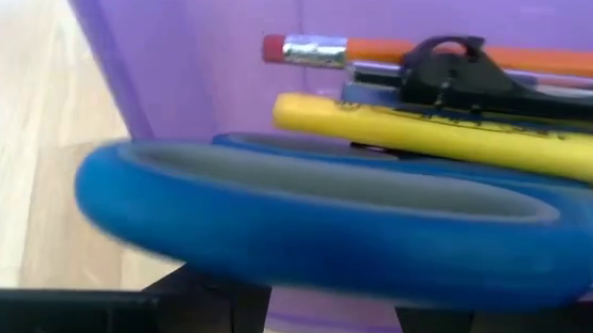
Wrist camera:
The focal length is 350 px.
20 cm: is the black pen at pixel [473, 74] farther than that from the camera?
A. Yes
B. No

B.

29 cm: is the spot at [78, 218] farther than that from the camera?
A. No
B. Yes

A.

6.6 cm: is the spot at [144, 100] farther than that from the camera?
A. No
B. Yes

B.

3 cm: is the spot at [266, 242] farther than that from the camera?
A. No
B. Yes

B.

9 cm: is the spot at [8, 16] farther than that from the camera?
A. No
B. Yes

B.

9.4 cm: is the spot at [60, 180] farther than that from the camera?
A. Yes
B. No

A.

